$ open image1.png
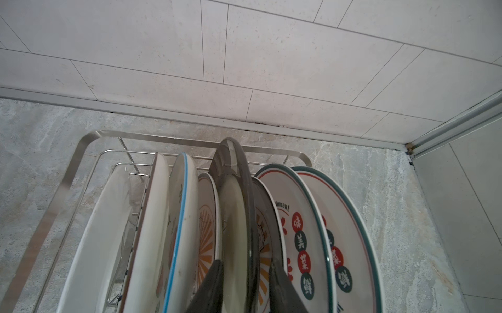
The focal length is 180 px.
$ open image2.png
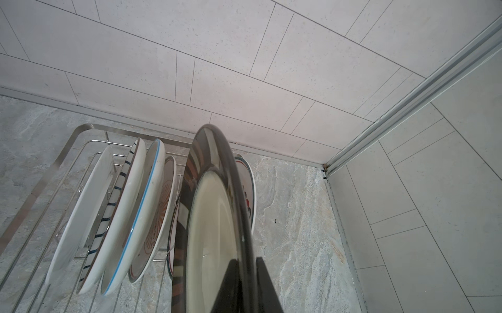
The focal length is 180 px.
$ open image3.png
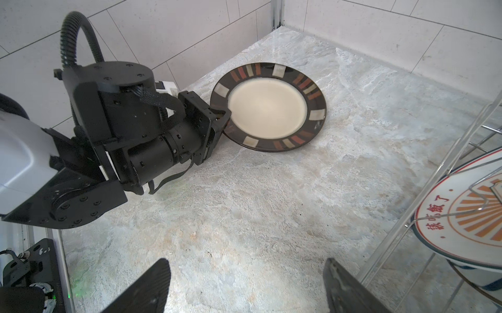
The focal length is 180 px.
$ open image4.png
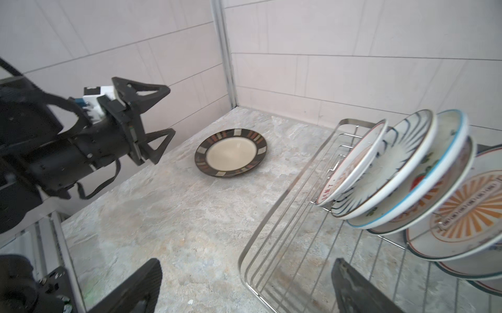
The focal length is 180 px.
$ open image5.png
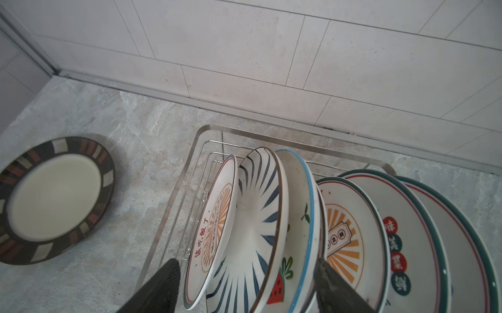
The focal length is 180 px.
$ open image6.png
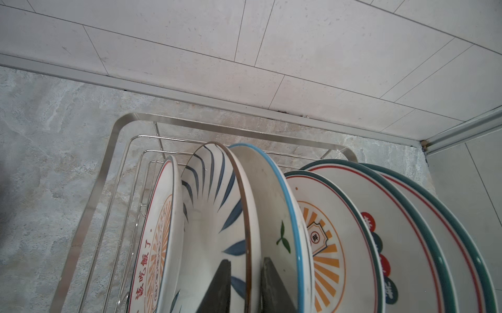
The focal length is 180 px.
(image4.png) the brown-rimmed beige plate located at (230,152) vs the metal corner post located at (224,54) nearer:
brown-rimmed beige plate
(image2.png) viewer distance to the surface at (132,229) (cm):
17.8
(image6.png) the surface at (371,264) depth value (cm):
12.7
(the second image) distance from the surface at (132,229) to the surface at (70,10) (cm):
40.0
